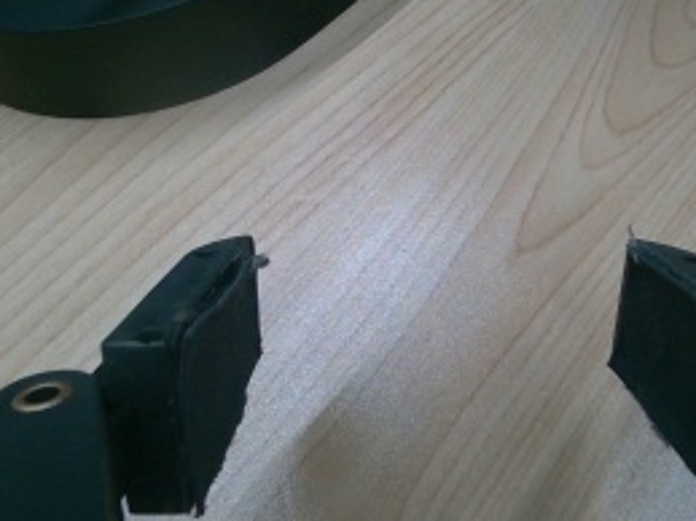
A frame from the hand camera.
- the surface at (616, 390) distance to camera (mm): 116
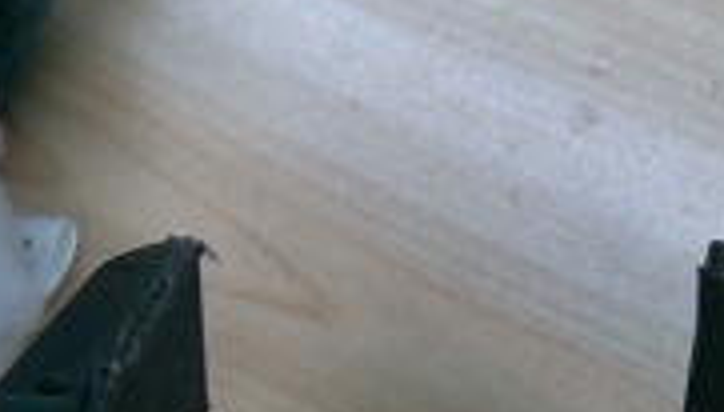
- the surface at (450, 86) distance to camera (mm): 145
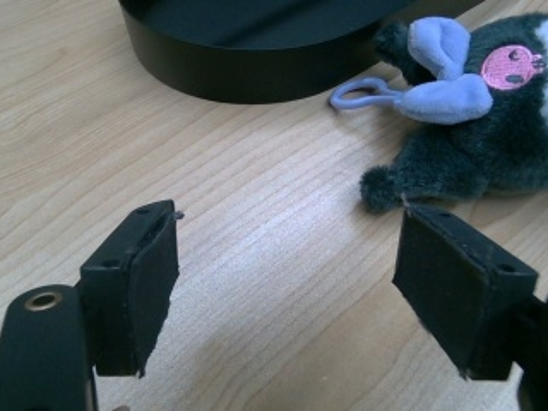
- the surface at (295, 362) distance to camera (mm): 120
